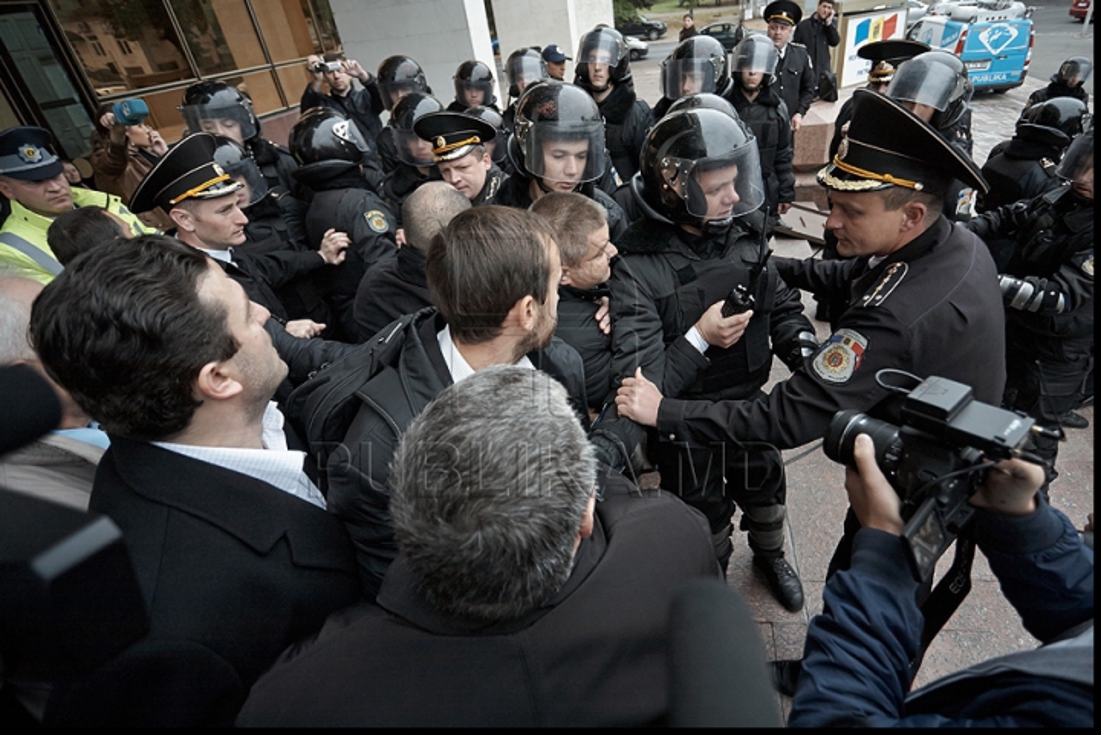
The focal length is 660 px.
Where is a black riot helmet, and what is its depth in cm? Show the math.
Position in the image: (699, 170)
Opposite edges: (635, 174), (759, 168)
Span in the image = sqrt((759 - 635)^2 + (174 - 168)^2) = 124 px
Physical span: about 28.4 cm
Distance = focal length * physical span / span in the image = 660 * 28.4 / 124 = 151.2 cm
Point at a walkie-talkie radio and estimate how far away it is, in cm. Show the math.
Position in the image: (743, 291)
Opposite edges: (733, 315), (768, 216)
Span in the image = sqrt((768 - 733)^2 + (315 - 216)^2) = 105 px
Physical span: about 21.5 cm
Distance = focal length * physical span / span in the image = 660 * 21.5 / 105 = 135.1 cm
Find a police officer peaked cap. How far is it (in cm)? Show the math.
Position in the image: (895, 152)
Opposite edges: (841, 141), (979, 170)
Span in the image = sqrt((979 - 841)^2 + (170 - 141)^2) = 141 px
Physical span: about 25.6 cm
Distance = focal length * physical span / span in the image = 660 * 25.6 / 141 = 119.8 cm
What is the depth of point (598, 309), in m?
1.521
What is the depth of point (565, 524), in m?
0.727
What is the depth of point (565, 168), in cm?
208.8
